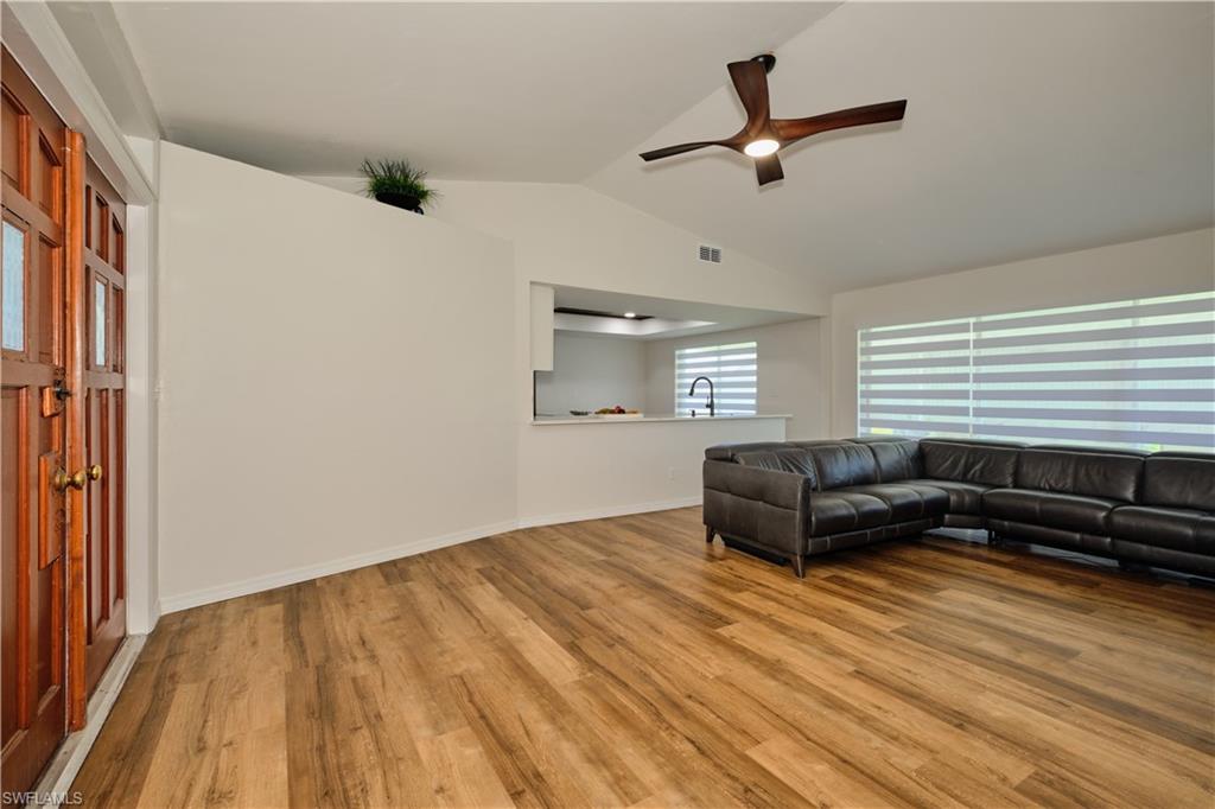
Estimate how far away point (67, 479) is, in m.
1.605
